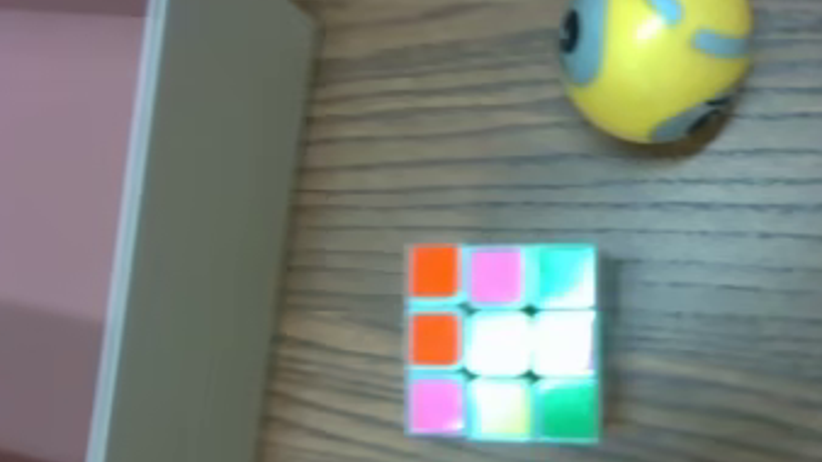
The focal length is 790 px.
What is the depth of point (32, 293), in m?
0.334
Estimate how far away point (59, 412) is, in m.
0.330
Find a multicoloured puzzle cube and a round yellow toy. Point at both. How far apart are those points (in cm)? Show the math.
Multicoloured puzzle cube: pixel (499, 297), depth ≈ 22.3 cm
Round yellow toy: pixel (657, 25), depth ≈ 21.2 cm
Gap across the image ≈ 8.4 cm
Depth gap = 22.3 − 21.2 = 1.1 cm
Distance = √(gap across the image² + depth gap²) = √(8.4² + 1.1²) = 8.5 cm
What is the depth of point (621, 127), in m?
0.235
